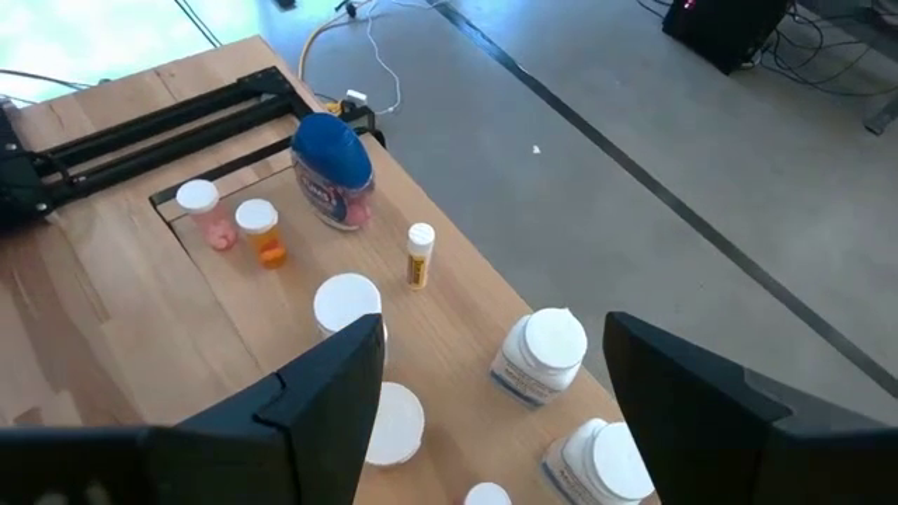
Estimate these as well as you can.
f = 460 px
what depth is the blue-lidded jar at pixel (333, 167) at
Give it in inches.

About 13 inches

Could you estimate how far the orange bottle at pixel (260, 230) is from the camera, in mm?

About 320 millimeters

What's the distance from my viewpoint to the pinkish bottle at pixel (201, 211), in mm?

About 320 millimeters

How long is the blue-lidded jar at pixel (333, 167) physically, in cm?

About 10 centimeters

